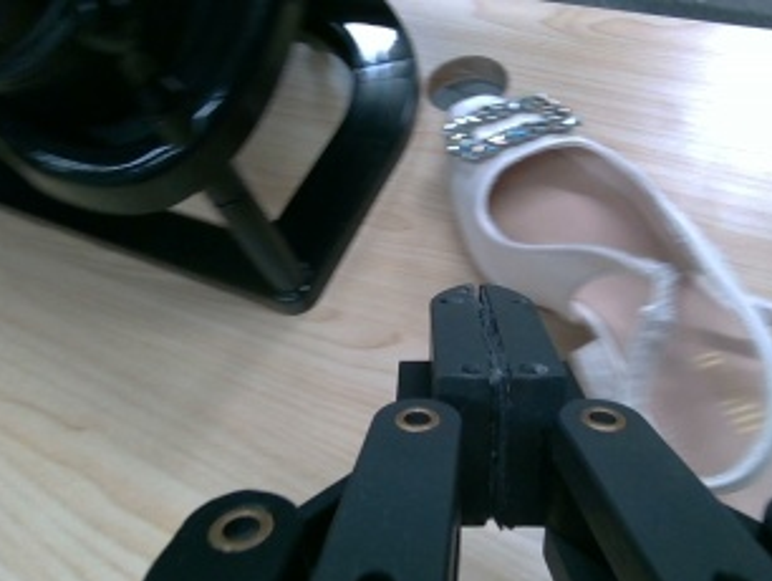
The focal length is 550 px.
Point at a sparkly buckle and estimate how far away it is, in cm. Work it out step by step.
Location: (553, 119)
Opposite edges: (448, 145), (566, 106)
Apparent size = √((566 − 448)² + (145 − 106)²) = 124 px
Real size ≈ 5.7 cm
Depth = focal length × real size / apparent size = 550 × 5.7 / 124 = 25.3 cm
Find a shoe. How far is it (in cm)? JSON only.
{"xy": [601, 210], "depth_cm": 23.9}
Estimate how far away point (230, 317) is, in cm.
26.9
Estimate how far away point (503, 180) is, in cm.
24.8
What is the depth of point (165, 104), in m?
0.163
